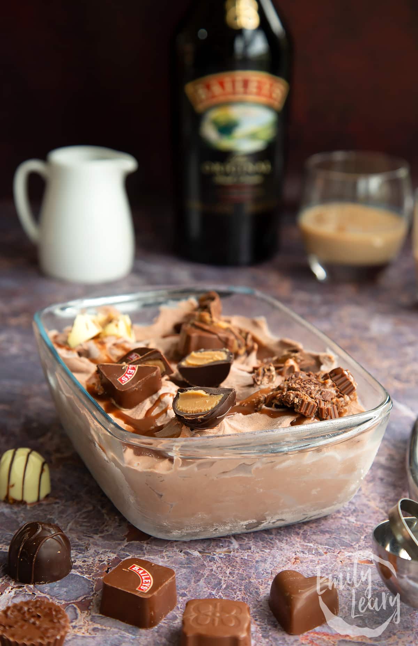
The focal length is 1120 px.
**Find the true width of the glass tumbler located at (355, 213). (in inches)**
3.1 in

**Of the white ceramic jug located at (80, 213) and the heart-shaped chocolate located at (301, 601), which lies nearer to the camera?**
the heart-shaped chocolate

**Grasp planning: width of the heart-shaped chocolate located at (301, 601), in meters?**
0.028 m

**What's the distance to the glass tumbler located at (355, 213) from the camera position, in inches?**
31.9 in

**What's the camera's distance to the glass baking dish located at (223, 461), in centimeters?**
47.6 cm

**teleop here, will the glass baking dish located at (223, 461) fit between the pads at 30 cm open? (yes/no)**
yes

